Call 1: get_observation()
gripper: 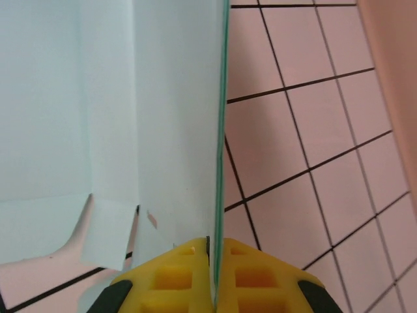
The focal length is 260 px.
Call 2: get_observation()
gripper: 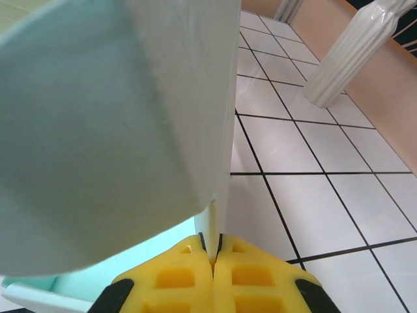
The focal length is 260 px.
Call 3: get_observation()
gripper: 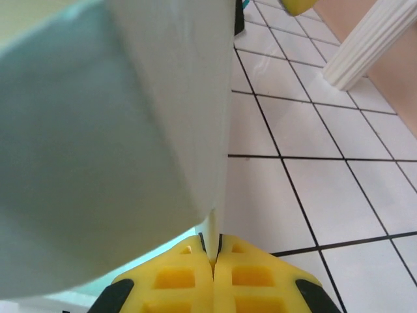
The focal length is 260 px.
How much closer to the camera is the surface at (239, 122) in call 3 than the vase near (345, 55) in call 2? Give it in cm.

9.3 cm

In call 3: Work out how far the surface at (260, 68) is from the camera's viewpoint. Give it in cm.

37.9 cm

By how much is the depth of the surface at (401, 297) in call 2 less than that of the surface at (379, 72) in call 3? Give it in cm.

26.7 cm

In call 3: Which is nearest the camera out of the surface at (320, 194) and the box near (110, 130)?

the box near (110, 130)

